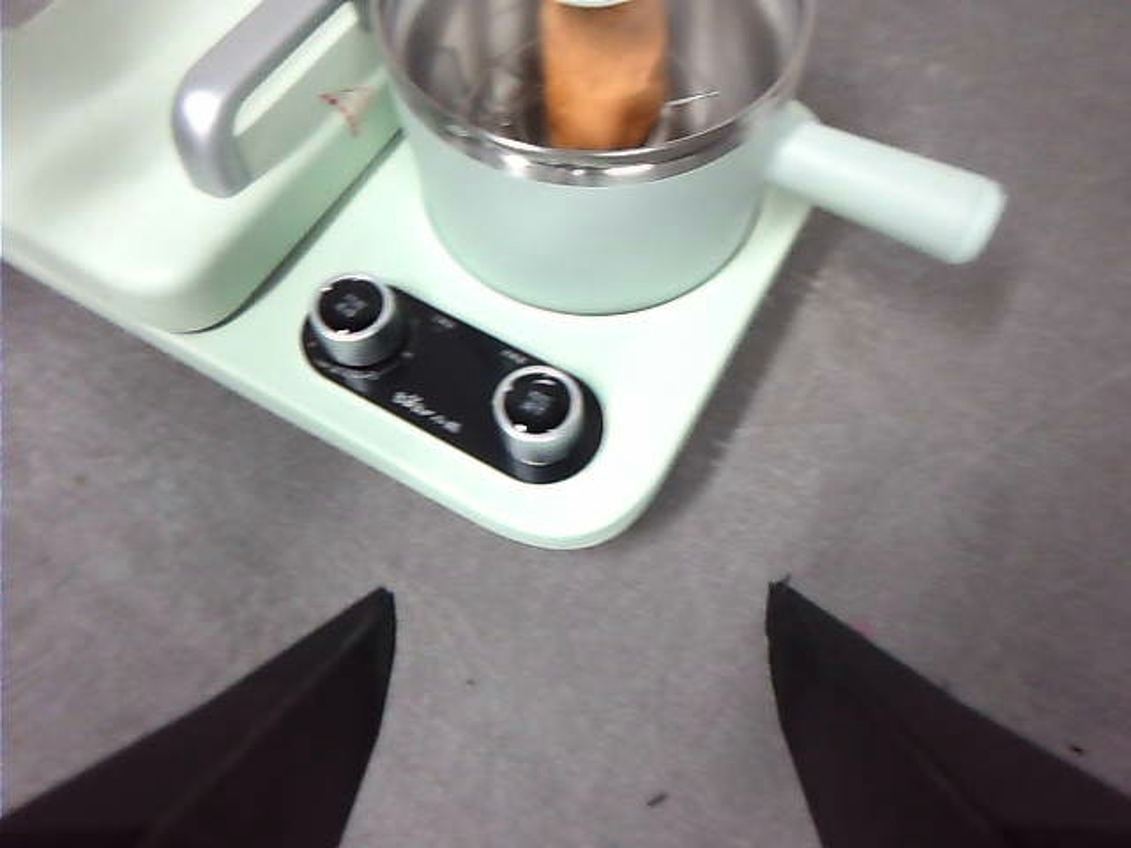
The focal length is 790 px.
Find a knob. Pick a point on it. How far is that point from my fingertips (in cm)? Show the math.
Where the fingertips would meet: at (586, 613), depth ≈ 12.3 cm
Knob: at (356, 317), depth ≈ 31.2 cm
Forward = object depth - fingertip depth = 31.2 - 12.3 = 18.9 cm
Right of the fingertips ≈ -8.9 cm
Down from the fingertips ≈ -7.1 cm
Straight-line distance = sqrt(forward^2 + right^2 + down^2) = sqrt(18.9^2 + (-8.9)^2 + (-7.1)^2) = 22.1 cm
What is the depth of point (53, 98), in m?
0.344
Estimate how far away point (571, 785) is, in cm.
30.7
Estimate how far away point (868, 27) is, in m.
0.493
